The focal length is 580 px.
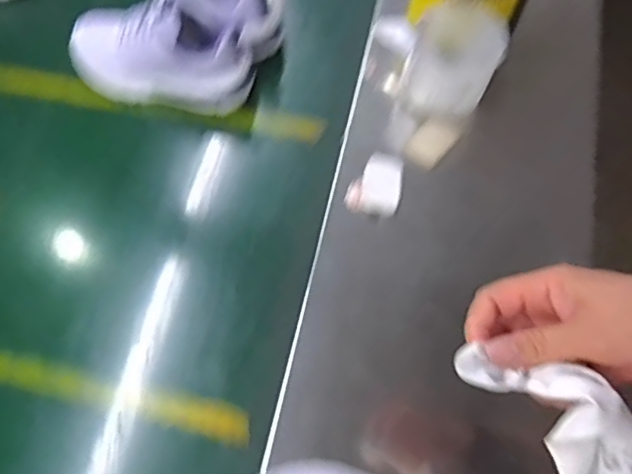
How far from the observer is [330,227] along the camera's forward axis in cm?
60.1

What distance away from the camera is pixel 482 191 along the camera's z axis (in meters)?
0.63

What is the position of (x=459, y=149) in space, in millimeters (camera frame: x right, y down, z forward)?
(155, -95, 645)

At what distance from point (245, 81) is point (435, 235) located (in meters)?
0.29

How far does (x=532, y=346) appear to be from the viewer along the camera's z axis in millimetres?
321

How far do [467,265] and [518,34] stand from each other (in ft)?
0.93

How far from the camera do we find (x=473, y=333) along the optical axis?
1.113 feet

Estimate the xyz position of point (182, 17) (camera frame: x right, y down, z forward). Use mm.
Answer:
(-148, -240, 629)

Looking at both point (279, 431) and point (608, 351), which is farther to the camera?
point (279, 431)

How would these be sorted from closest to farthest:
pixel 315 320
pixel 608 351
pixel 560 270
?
pixel 608 351 → pixel 560 270 → pixel 315 320

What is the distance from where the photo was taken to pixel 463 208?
24.21 inches

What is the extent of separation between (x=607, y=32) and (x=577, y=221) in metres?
1.35

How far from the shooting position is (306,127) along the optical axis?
70.0cm

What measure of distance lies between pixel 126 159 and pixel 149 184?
66mm

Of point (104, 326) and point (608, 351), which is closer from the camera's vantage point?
point (608, 351)

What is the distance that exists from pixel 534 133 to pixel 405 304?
255mm

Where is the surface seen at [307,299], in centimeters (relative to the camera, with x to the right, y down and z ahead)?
(-0.9, 6.1, 56.3)

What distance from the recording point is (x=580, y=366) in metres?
0.32

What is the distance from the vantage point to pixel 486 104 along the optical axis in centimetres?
66.1

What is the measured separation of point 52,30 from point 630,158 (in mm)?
1326

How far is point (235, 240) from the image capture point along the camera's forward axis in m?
0.63

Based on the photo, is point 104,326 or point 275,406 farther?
point 104,326

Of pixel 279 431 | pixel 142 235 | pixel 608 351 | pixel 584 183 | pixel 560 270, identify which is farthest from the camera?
pixel 142 235
